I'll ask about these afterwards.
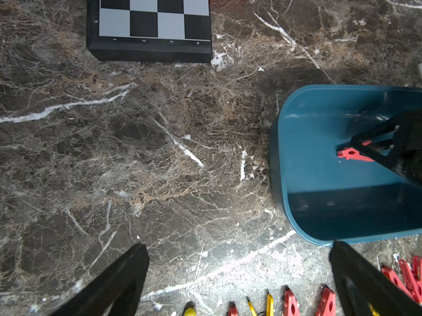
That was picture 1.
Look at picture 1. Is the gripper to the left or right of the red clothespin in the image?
left
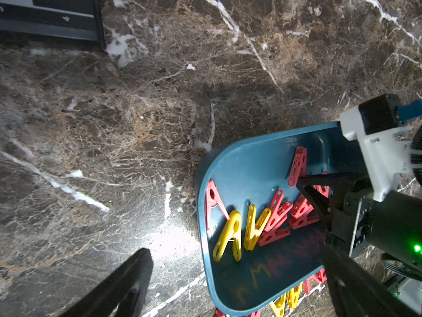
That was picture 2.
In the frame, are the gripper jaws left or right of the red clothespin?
left
